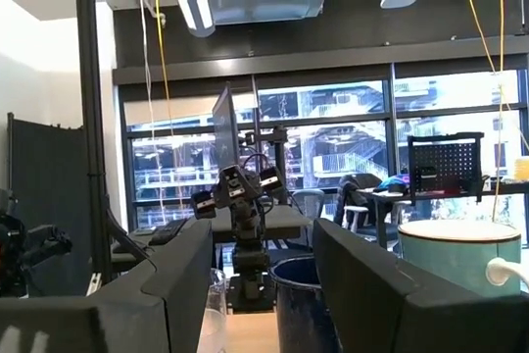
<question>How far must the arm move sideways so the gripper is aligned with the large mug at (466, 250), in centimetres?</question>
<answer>Best guess: 17.7 cm right.</answer>
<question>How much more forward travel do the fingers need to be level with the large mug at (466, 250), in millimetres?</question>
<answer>122 mm.</answer>
